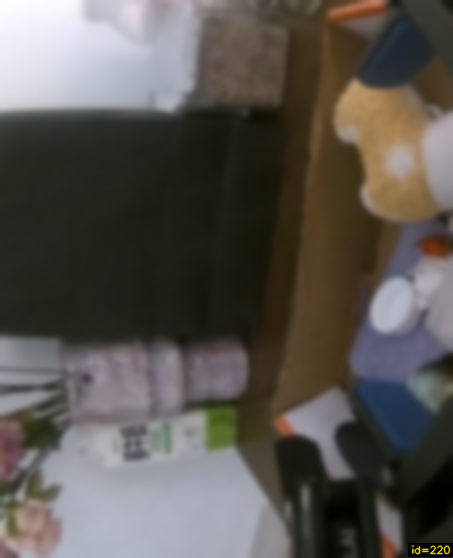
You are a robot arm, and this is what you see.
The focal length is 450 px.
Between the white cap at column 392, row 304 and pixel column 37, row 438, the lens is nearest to the white cap at column 392, row 304.
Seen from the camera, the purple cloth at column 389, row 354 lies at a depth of 11.6in.
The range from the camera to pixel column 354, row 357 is 13.7in.
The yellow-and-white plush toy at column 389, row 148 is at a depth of 9.6in.
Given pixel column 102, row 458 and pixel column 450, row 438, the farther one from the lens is pixel column 102, row 458.
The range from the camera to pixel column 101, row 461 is 23.8in.
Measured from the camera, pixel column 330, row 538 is 3.9in away.
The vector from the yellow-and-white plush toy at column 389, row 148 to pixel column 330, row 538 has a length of 8.5in.
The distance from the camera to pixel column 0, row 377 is 21.5in.
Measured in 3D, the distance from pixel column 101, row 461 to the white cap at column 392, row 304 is 19.4in.
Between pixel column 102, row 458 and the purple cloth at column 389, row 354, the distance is 18.5in.
